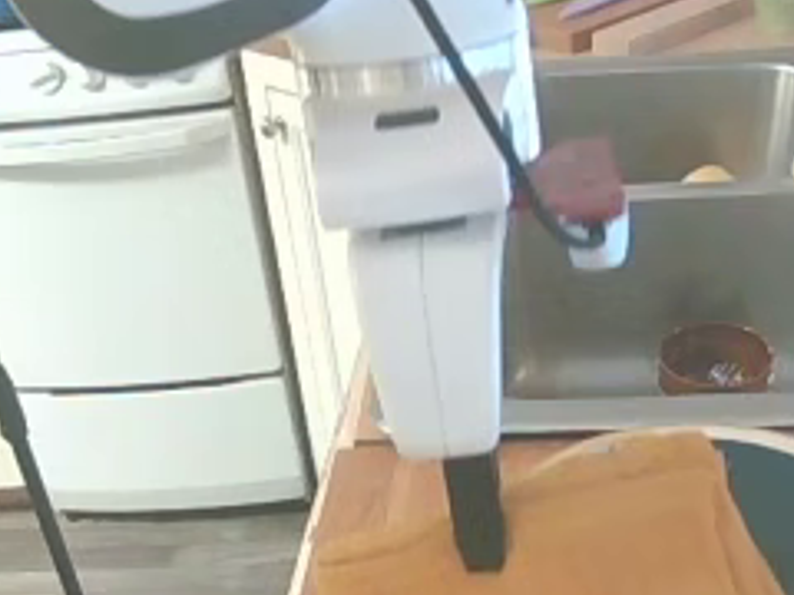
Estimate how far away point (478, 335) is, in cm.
42.4
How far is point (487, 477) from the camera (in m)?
0.537
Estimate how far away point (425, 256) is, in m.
0.424
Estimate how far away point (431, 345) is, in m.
0.426
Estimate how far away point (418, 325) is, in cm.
42.5
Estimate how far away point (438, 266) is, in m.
0.422
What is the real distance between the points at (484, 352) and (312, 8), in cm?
12.5
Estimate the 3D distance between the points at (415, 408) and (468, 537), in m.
0.135
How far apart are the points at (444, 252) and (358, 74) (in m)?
0.079
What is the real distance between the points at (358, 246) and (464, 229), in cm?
3.6
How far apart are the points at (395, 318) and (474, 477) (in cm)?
13.0
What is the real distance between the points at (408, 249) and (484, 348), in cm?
4.1
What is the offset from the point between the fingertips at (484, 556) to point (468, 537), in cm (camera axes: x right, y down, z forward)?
-0.8, -1.0, -1.6
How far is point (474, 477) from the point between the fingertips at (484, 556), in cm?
5.0
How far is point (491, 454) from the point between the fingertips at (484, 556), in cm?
6.2
